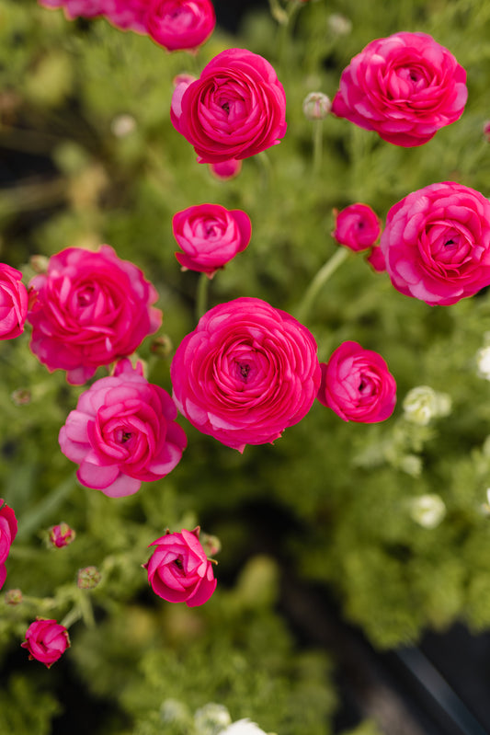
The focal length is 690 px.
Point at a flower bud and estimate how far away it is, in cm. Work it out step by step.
Pixel: (426, 405)
Endpoints: (404, 407), (450, 401)
Size in pixels = √((450 - 404)² + (407 - 401)²) = 46 px
True size ≈ 2.4 cm
Depth = focal length · true size / size in pixels = 690 · 2.4 / 46 = 36.0 cm
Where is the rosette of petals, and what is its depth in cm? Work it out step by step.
Pixel: (245, 373)
Endpoints: (187, 418), (306, 329)
Size in pixels = √((306 - 187)² + (418 - 329)²) = 149 px
True size ≈ 6.0 cm
Depth = focal length · true size / size in pixels = 690 · 6.0 / 149 = 27.8 cm
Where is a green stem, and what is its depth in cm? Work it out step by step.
Pixel: (321, 281)
Endpoints: (298, 318), (344, 247)
Size in pixels = √((344 - 298)² + (318 - 247)²) = 85 px
True size ≈ 4.5 cm
Depth = focal length · true size / size in pixels = 690 · 4.5 / 85 = 36.5 cm
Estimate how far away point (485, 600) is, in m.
0.44
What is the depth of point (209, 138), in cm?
29.2
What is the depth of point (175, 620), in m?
0.51
